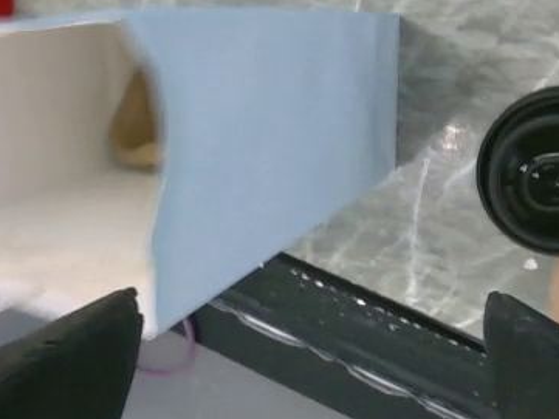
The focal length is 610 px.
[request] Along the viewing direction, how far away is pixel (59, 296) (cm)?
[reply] It's 25.7cm away.
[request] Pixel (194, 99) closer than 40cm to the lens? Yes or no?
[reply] yes
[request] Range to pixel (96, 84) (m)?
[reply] Maybe 0.423m.
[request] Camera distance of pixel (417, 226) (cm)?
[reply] The depth is 45.0cm.
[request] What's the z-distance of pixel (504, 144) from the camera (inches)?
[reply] Close to 11.8in.
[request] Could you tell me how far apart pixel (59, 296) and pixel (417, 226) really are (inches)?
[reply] It's about 10.8in.
